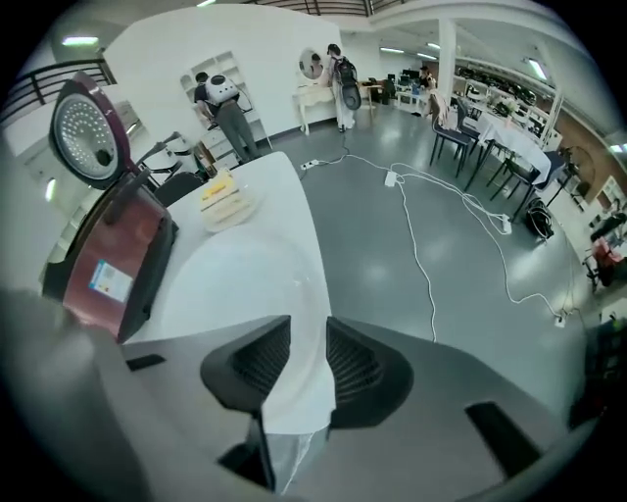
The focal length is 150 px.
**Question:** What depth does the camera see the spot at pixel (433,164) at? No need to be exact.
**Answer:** 134cm

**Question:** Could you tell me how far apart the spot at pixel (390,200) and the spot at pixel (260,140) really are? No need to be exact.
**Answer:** 274cm

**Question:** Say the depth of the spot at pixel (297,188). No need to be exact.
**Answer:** 29cm

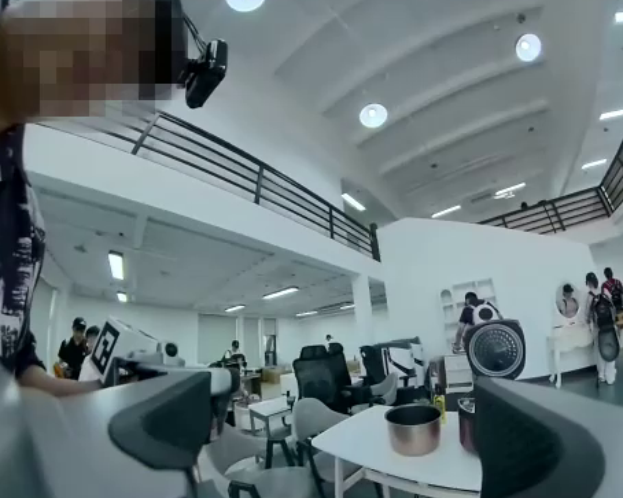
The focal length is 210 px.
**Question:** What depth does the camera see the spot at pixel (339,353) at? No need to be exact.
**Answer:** 266cm

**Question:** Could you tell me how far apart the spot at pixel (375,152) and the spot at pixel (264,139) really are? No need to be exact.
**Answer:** 381cm

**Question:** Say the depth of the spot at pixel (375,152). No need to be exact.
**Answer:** 594cm

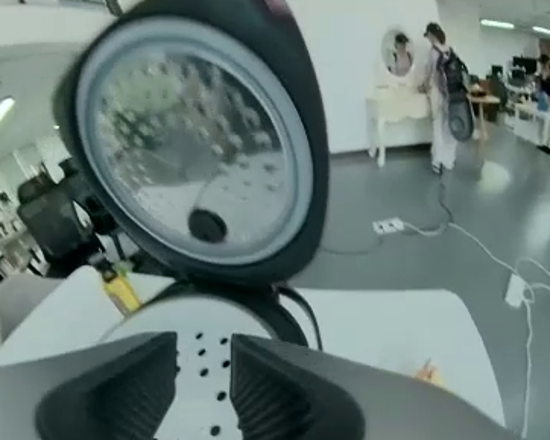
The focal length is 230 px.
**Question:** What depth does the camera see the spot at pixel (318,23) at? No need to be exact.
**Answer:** 230cm

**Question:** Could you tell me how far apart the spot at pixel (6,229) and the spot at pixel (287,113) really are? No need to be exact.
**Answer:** 559cm

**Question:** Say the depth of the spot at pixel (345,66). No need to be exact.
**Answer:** 259cm

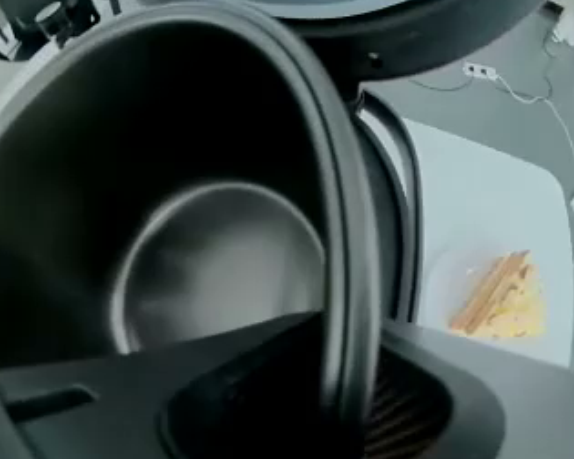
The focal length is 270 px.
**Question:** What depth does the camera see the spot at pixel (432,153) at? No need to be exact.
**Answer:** 33cm

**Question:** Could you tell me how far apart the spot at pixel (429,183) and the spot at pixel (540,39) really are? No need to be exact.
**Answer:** 259cm

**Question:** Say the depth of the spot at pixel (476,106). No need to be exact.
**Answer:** 118cm

